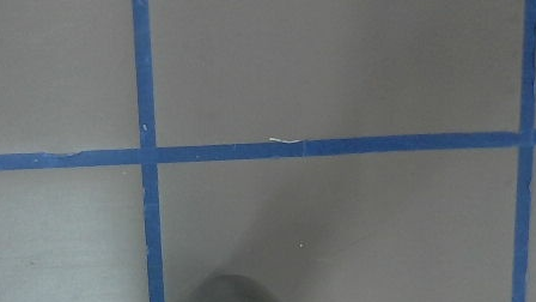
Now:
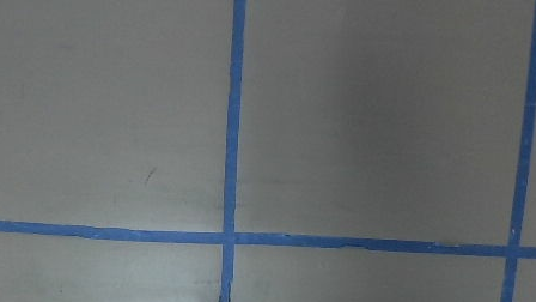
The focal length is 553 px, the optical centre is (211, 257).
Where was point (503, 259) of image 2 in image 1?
[137, 167]
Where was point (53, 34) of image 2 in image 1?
out of view
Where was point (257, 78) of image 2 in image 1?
out of view
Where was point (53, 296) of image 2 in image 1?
out of view
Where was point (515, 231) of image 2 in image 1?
[147, 128]
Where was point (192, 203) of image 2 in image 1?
out of view
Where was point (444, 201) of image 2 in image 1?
[45, 95]
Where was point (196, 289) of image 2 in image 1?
out of view
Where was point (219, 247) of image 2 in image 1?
out of view
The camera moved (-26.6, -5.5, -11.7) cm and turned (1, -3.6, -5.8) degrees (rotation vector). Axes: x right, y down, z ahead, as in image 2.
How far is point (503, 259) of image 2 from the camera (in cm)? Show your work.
Same point in image 1: (137, 167)
Lens distortion: small
Without the rotation = (137, 167) rotated by (-1, 3.6, 5.8) degrees = (181, 172)
Parallax in x = 181 - 503 = -322 px
Pixels from centre = 181 - 211 = -30 px
Depth = (focal length * move right - pixels from centre * move ahead) / parallax = (553 * (-26.6) - (-30) * (-11.7)) / (-322) = (-14709.8 - 351) / (-322) = -15060.8 / (-322) = 46.8 cm
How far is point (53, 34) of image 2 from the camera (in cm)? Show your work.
Same point in image 1: out of view, so can't triangulate
Estimated depth ≈ 46.2 cm
